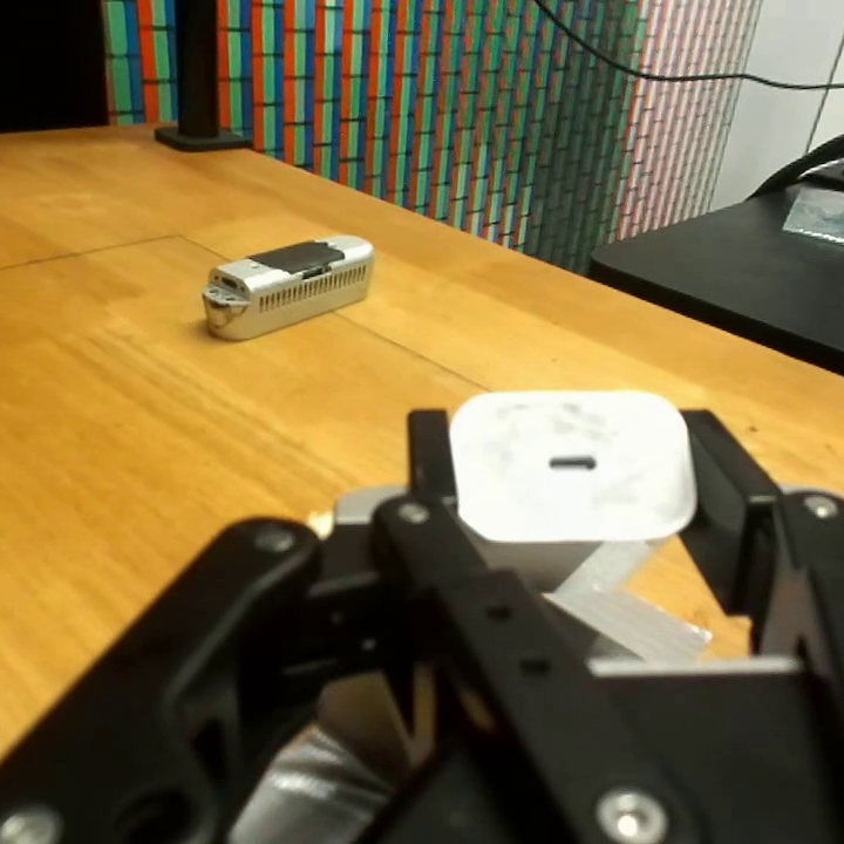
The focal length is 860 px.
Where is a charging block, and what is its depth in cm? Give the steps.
Pixel: (569, 458)
Opposite edges: (454, 467), (692, 467)
Apparent size = 692 - 454 = 238 px
Real size: about 4.2 cm
Depth = focal length * real size / apparent size = 860 * 4.2 / 238 = 15.2 cm
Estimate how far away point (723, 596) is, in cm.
14.9
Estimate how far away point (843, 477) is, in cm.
30.3
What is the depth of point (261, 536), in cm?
11.5
